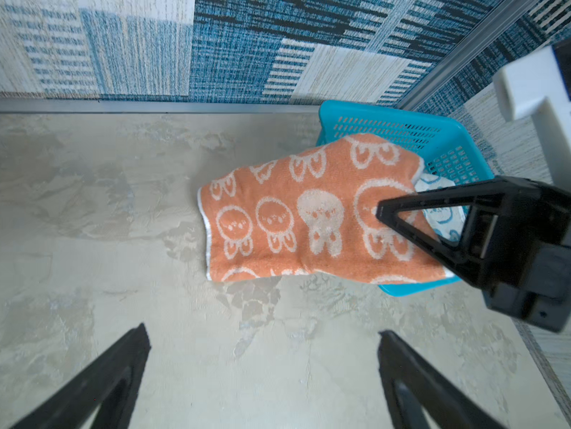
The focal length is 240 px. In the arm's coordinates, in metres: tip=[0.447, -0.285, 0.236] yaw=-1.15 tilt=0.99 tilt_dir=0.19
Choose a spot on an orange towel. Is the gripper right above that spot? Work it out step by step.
Orange towel: at (303, 222)
Spot straight below the gripper: (198, 345)
Error right in the picture ≈ 0.083 m
Error up in the picture ≈ 0.104 m
Picture right, in the arm's axes = (cos(yaw), sin(yaw)) = (cos(-1.15), sin(-1.15)) = (0.408, -0.913)
Picture up, in the arm's axes = (-sin(yaw), cos(yaw)) = (0.913, 0.408)
Move = error right · picture right + error up · picture up = 0.083 · (0.408, -0.913) + 0.104 · (0.913, 0.408) = (0.129, -0.033) m
New position = tip + move = (0.447, -0.285) + (0.129, -0.033) = (0.576, -0.318) m
Length of the move = √(0.129² + (-0.033)²) = 0.133 m
Lined up (within 0.02 m)? 0.133 ≥ 0.02, so no
